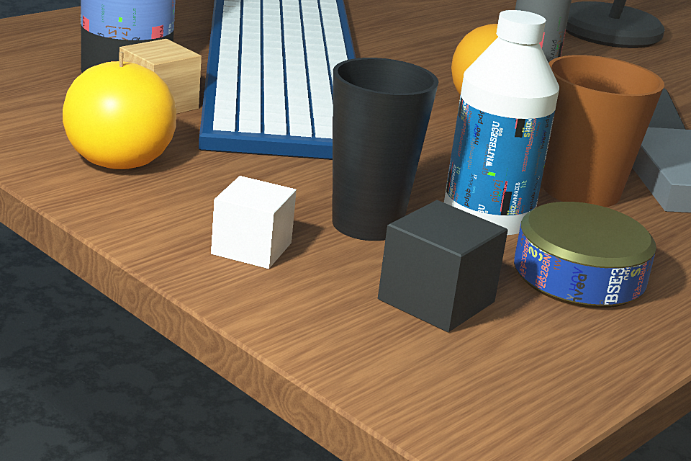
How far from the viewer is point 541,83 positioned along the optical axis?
783 mm

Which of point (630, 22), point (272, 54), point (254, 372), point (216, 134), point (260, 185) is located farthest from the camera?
point (630, 22)

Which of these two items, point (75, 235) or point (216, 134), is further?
point (216, 134)

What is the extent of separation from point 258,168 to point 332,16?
33.7 cm

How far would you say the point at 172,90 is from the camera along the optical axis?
0.940m

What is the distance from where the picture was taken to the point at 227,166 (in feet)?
2.869

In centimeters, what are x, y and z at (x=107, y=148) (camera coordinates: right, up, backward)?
(-16.0, 5.5, -81.6)

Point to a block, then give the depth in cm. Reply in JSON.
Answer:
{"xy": [441, 264], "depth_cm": 68.7}

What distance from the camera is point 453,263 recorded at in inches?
26.85

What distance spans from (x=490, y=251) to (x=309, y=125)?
254 mm

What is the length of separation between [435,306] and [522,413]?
0.299 feet

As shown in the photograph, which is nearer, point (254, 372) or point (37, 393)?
point (254, 372)

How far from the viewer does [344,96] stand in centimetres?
75.1

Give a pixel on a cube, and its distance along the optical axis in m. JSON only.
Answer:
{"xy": [253, 222], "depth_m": 0.735}

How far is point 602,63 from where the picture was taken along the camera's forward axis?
0.897 meters

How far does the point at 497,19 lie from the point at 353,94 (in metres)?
0.572

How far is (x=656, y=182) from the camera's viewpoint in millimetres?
900

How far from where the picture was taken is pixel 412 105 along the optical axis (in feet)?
2.447

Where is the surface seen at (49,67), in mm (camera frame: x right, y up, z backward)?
(-247, 136, -1015)
